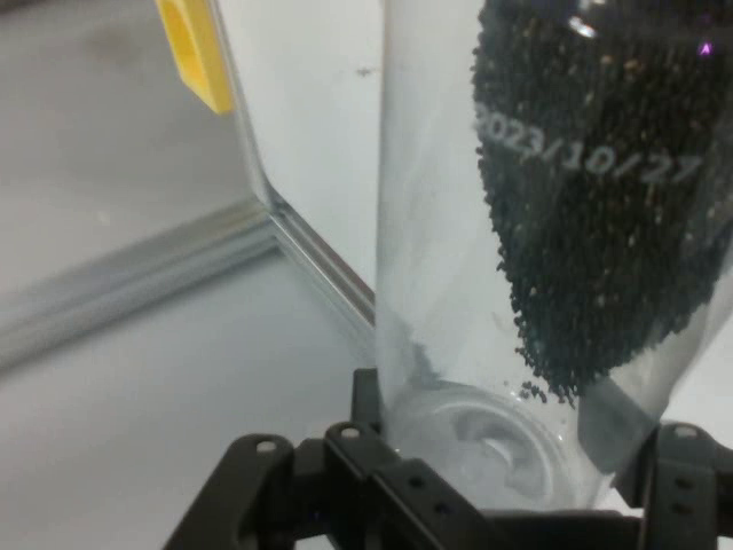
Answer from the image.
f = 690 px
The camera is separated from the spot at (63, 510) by 673 millimeters.
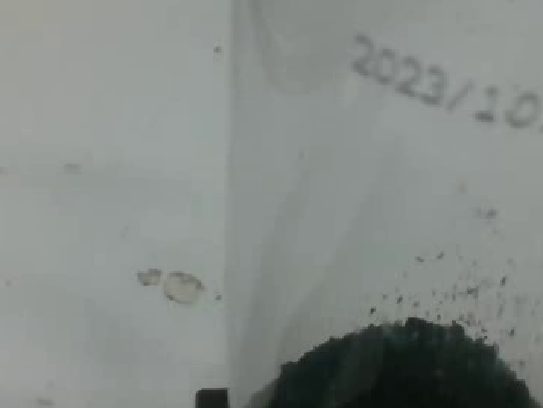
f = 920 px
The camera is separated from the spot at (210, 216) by 302 millimeters.
